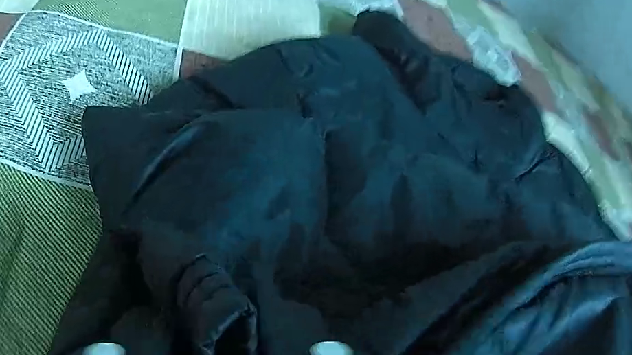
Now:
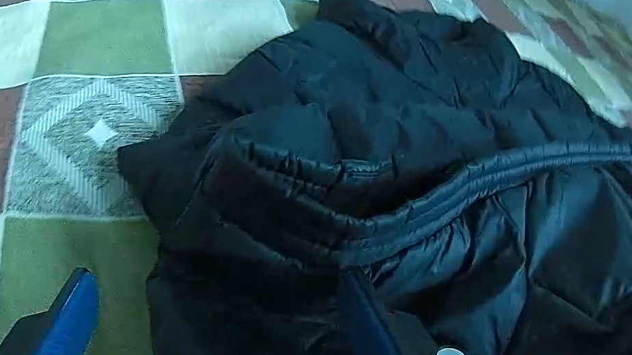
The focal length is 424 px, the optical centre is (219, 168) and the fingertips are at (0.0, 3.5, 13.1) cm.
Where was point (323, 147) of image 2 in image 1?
[309, 171]
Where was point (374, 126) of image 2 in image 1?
[374, 165]
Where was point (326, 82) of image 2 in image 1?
[338, 100]
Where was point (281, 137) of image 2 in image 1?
[264, 148]
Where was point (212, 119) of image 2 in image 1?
[198, 105]
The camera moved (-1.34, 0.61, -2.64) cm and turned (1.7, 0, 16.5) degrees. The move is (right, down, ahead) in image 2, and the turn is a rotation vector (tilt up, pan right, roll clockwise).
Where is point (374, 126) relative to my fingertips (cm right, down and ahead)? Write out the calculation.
Match in image 1: (374, 165)
Lens distortion: small
Corrected for the turn = (374, 165) rotated by (-1.7, 0, -16.5) degrees = (368, 134)
Disparity in y = 134 - 126 = 8 px, too small to triangulate
Estimated depth ≈ 20.3 cm
Right of the camera ≈ 7.8 cm
Down from the camera ≈ -2.1 cm
From the fingertips = (right, down, depth) - fingertips = (7.8, -2.1, 20.3) - (0.0, 3.5, 13.1) = (7.8, -5.6, 7.2) cm
Between the fingers? no
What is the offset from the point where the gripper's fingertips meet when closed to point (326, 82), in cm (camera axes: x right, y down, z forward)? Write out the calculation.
Match in image 1: (338, 100)
Lens distortion: too large to triangulate
Estimated depth ≈ 25.2 cm
Right of the camera ≈ 6.6 cm
Down from the camera ≈ -5.3 cm
From the fingertips = (right, down, depth) - fingertips = (6.6, -5.3, 25.2) - (0.0, 3.5, 13.1) = (6.6, -8.8, 12.1) cm
Between the fingers? no
